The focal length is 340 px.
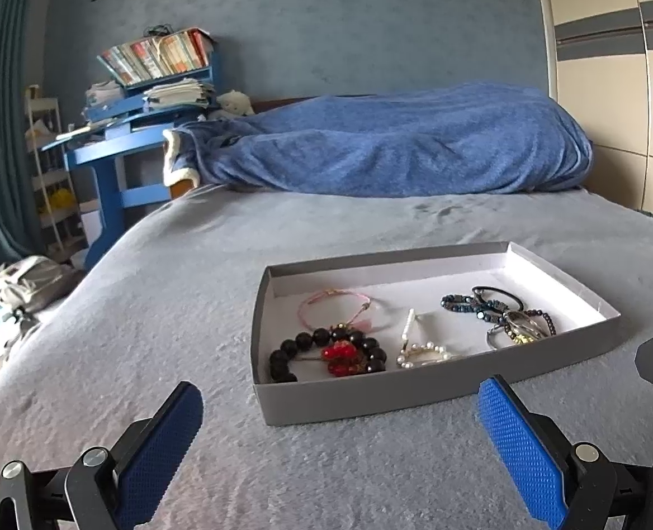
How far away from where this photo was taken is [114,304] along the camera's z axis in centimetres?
34.9

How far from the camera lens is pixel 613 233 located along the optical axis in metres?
0.524

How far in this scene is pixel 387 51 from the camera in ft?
5.053

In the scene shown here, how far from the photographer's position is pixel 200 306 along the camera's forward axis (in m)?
0.353

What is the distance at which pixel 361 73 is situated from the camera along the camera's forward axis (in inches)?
62.43

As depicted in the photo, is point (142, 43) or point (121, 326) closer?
point (121, 326)

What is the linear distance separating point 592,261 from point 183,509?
0.561m

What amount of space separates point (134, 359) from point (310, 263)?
0.200 meters

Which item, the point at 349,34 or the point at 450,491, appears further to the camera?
the point at 349,34

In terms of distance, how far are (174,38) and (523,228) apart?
1.720 metres

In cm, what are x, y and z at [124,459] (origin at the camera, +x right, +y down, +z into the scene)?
(-5.0, 4.6, 6.3)

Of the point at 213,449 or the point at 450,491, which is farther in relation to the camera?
the point at 213,449

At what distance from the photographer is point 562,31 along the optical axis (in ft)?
4.378

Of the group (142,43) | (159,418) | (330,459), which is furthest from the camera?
(142,43)

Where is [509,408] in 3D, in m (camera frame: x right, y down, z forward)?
(0.053, 0.041, 0.083)

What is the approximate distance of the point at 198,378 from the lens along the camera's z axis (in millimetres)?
243

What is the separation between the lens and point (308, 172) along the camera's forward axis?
98.3 cm

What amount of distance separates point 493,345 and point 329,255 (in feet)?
0.899

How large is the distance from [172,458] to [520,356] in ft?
0.686

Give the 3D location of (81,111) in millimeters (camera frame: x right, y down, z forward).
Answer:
(-1468, -940, 1527)

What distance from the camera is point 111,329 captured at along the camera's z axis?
30.2cm

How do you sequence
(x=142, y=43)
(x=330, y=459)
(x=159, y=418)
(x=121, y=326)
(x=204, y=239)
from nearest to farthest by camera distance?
(x=159, y=418), (x=330, y=459), (x=121, y=326), (x=204, y=239), (x=142, y=43)

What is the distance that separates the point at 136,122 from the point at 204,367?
1.390 meters
